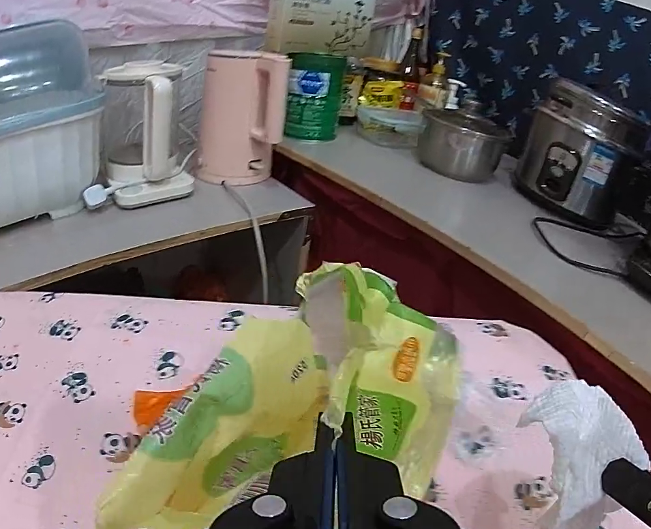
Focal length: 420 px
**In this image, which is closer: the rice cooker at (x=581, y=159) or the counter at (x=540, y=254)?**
counter

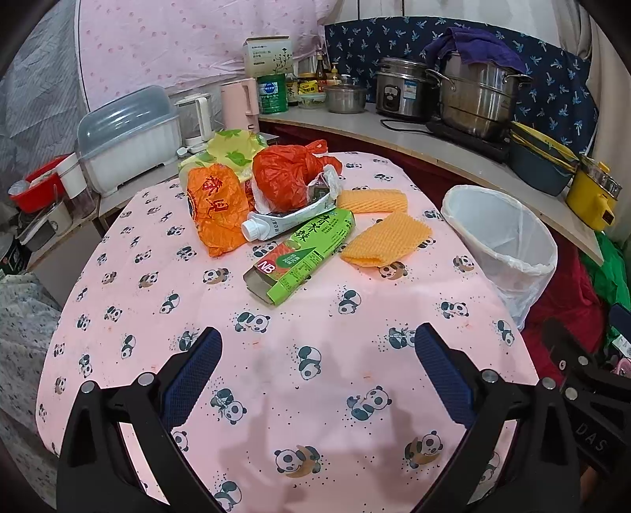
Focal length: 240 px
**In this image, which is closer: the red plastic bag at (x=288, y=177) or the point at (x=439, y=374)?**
point at (x=439, y=374)

